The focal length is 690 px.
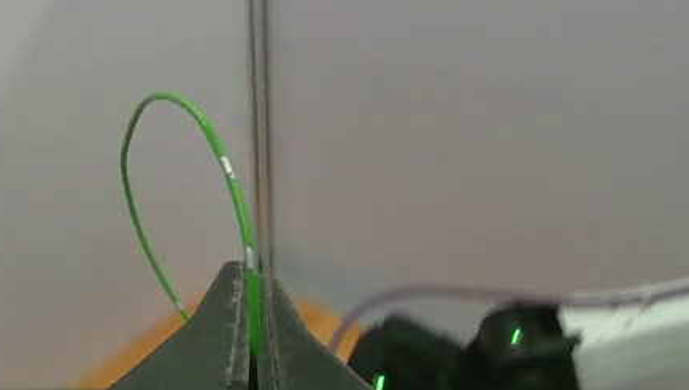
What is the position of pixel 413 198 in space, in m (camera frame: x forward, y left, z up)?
(1.075, -0.102, -0.006)

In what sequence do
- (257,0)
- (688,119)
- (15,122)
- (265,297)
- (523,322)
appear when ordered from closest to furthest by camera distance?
1. (265,297)
2. (523,322)
3. (15,122)
4. (688,119)
5. (257,0)

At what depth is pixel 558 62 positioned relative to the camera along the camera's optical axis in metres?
0.89

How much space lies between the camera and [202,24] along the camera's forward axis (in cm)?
101.6

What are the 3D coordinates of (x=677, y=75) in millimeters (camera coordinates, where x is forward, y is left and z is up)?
(827, -373, 136)

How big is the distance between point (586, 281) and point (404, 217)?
277mm

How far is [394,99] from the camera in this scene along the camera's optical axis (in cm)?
103.3

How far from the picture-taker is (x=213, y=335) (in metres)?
0.10

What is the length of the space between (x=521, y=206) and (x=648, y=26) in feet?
0.92

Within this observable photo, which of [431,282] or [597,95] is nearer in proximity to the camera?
[597,95]

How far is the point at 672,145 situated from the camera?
85.6cm

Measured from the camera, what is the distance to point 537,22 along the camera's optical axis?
885mm

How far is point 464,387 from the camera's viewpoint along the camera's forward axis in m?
0.54

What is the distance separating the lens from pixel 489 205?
39.79 inches

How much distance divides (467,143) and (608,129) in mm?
186

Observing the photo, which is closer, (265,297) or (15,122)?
(265,297)

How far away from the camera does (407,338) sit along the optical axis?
54.3 centimetres

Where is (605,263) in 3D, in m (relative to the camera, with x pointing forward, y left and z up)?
(0.952, -0.340, -0.091)

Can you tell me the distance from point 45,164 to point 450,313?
649 millimetres

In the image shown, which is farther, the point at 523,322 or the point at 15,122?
the point at 15,122

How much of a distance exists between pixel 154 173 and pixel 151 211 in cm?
6.2

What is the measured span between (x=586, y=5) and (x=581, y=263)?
0.34 metres

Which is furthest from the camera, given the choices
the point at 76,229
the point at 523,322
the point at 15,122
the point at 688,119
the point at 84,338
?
the point at 84,338
